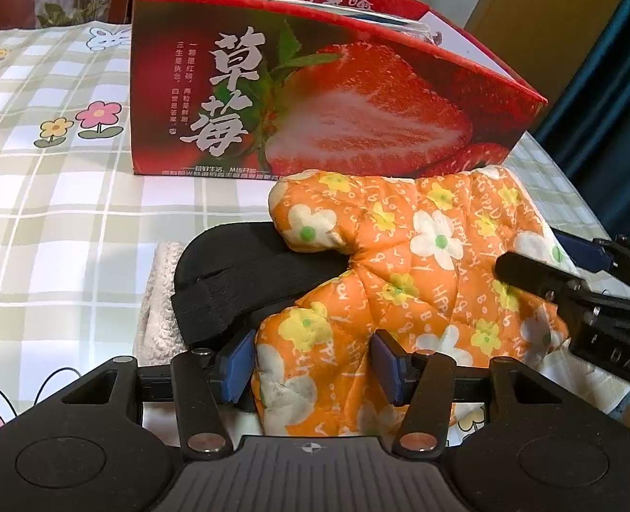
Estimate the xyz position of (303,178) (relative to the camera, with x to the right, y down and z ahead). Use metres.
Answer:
(-0.005, -0.038, 0.174)

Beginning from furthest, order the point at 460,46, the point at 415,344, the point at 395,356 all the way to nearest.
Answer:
the point at 460,46
the point at 415,344
the point at 395,356

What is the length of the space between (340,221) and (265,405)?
8.5 centimetres

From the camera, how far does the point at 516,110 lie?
238 mm

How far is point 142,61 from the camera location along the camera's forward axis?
0.521ft

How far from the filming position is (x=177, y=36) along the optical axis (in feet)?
0.501

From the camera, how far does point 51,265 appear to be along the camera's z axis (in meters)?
0.166

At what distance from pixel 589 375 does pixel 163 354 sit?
1.081ft

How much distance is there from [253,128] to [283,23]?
7.2 centimetres

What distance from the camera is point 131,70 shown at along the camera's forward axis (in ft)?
0.531

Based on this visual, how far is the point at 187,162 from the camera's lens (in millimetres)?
225

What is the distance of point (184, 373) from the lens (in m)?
0.090

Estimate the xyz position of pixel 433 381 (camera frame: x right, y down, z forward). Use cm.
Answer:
(3.2, 3.4, 8.8)

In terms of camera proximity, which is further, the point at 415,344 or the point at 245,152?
the point at 245,152

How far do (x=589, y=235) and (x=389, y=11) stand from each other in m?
0.392

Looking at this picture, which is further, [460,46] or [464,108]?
[460,46]

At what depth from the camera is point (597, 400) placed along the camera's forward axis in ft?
0.730

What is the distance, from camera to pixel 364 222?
0.545 ft

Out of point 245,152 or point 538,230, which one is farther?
point 245,152

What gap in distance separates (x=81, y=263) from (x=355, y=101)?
19.2cm

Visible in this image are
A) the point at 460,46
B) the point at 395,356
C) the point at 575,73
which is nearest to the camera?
the point at 395,356

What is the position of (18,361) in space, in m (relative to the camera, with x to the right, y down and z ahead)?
(-0.150, 0.054, 0.130)

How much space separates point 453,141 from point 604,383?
0.865 ft
